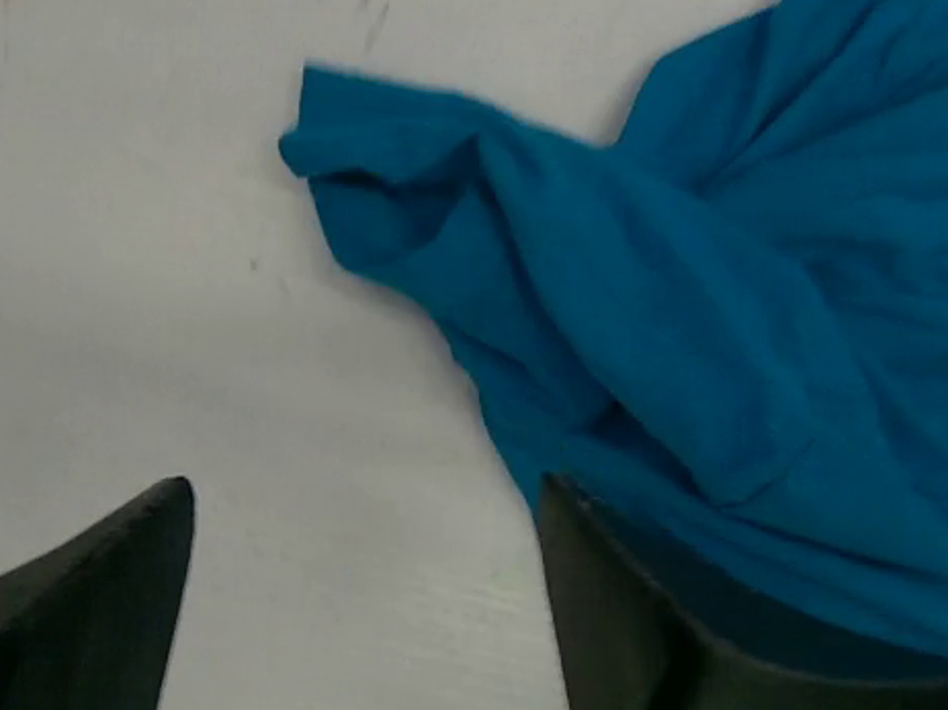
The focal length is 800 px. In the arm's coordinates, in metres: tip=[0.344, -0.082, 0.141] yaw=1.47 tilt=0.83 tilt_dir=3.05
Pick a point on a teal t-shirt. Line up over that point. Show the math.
Teal t-shirt: at (766, 312)
Going straight down, the gripper lands at: (383, 426)
Offset right in the image ≈ 0.110 m
Offset up in the image ≈ 0.038 m
Image right, in the arm's axes = (cos(yaw), sin(yaw)) = (cos(1.47), sin(1.47)) = (0.101, 0.995)
Image up, in the arm's axes = (-sin(yaw), cos(yaw)) = (-0.995, 0.101)
Move = offset right * image right + offset up * image up = 0.110 * (0.101, 0.995) + 0.038 * (-0.995, 0.101) = (-0.027, 0.113) m
Goal = tip + move = (0.344, -0.082) + (-0.027, 0.113) = (0.317, 0.031) m
Distance to move = sqrt((-0.027)^2 + 0.113^2) = 0.116 m
Lined up before the move (within 0.02 m)? 0.116 >= 0.02, so no
